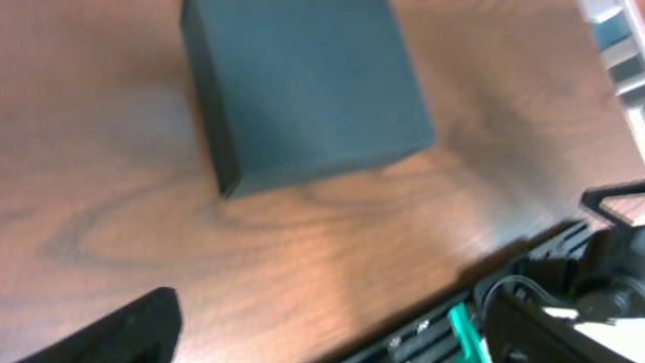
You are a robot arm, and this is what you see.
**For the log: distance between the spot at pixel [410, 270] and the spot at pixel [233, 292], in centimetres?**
20.1 cm or so.

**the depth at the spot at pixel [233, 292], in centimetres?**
The depth is 30.6 cm.

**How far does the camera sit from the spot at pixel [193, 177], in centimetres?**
31.5 cm.

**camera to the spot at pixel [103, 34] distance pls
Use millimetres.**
310 mm or so.

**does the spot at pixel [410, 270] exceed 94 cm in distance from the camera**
no

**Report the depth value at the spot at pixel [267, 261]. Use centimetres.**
Somewhere near 32.5 cm.

